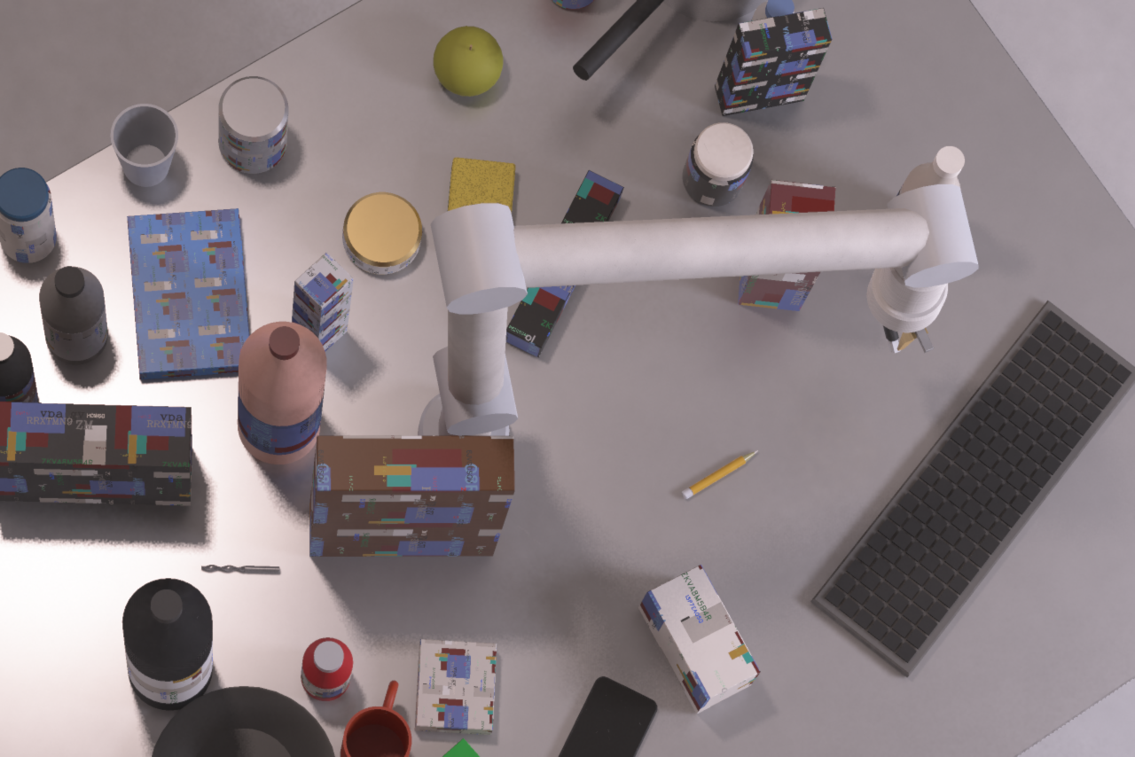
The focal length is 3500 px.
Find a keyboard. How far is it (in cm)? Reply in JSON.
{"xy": [975, 488], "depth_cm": 375.8}
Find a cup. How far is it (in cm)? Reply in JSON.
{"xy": [144, 143], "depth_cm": 378.1}
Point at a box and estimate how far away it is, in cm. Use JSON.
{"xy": [456, 687], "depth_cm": 362.8}
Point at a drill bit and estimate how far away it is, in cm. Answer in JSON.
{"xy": [244, 568], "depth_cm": 366.5}
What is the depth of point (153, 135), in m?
3.762
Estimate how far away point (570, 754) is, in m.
3.641
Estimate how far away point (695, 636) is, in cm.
361.7
